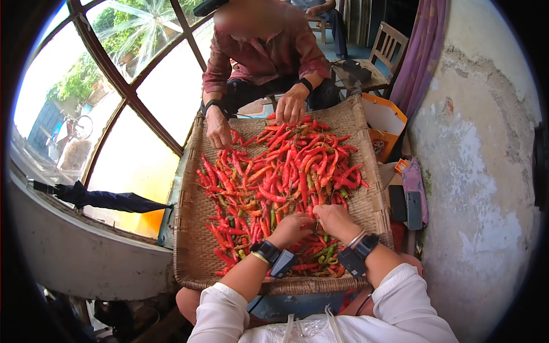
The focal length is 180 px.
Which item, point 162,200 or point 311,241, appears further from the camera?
point 162,200

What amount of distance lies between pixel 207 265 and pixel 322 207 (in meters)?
0.367

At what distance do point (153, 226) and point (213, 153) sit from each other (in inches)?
26.10

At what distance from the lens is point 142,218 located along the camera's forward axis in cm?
73.5

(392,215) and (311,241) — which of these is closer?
(311,241)

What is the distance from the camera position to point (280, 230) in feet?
1.352

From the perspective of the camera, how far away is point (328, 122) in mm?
610

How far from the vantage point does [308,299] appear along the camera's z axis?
2.015ft

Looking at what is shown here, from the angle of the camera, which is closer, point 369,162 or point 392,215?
point 369,162

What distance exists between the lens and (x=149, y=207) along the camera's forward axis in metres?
0.737

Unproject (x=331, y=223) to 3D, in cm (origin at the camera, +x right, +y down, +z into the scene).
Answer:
(12.2, 13.1, 37.8)

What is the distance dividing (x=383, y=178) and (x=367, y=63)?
707 mm

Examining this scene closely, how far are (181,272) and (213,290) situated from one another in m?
0.153

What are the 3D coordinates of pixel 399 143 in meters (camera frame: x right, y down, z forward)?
(0.705, -0.138, 0.841)

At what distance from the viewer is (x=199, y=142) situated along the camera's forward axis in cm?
60.9

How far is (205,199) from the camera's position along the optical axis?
533 millimetres

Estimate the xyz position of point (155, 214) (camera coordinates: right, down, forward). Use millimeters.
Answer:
(-726, 280, 831)

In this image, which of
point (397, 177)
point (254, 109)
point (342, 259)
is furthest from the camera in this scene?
point (254, 109)

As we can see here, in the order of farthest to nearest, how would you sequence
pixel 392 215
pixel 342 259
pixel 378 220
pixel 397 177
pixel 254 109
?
1. pixel 254 109
2. pixel 397 177
3. pixel 392 215
4. pixel 378 220
5. pixel 342 259

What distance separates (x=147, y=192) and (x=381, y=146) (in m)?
1.262

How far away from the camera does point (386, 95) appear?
0.809 m

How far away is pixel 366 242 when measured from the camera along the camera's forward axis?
31.2 centimetres

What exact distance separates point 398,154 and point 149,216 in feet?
5.000
